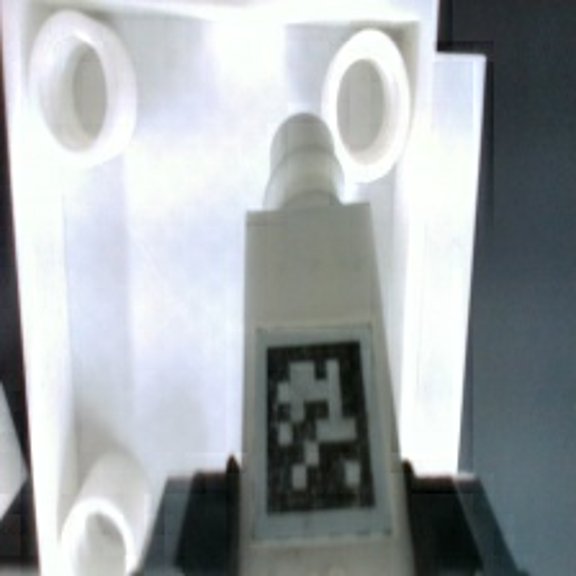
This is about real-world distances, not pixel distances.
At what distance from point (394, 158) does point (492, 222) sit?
0.187ft

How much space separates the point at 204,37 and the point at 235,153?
3.1 cm

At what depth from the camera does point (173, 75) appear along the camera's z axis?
0.182 m

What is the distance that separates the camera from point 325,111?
0.182m

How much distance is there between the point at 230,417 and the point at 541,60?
17.6 centimetres

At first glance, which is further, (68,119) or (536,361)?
(536,361)

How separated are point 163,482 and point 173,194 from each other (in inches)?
3.25

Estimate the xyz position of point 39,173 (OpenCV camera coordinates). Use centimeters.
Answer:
(-11.0, -2.7, 17.8)

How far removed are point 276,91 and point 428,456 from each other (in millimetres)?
115

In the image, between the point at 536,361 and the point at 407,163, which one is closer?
the point at 407,163

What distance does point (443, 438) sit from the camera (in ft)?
0.598

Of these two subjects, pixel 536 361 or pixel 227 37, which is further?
pixel 536 361

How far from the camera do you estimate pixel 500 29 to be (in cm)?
18.6

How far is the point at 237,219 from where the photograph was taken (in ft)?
0.627

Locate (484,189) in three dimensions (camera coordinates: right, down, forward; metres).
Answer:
(0.092, -0.025, 0.195)

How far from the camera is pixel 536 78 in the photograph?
0.622 ft

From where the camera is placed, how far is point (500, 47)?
0.187m

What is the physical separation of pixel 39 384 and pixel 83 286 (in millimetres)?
30

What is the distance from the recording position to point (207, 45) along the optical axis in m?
0.181

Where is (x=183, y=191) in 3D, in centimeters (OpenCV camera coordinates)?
(-5.0, -2.4, 18.8)

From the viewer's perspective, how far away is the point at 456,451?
0.184 m
